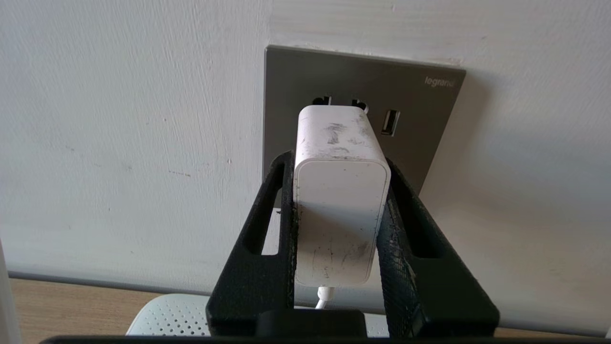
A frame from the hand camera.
1. Nudging the dark grey wall socket so it sits nearer the image's vertical centre line means moving it which way, left or right?
left
2. If objects in the photo were listed from top to bottom, which of the white adapter or the dark grey wall socket would come later?
the white adapter
3. Hooking the dark grey wall socket and towing it rightward across the picture would take it which way, away from the centre or toward the centre?
away from the centre
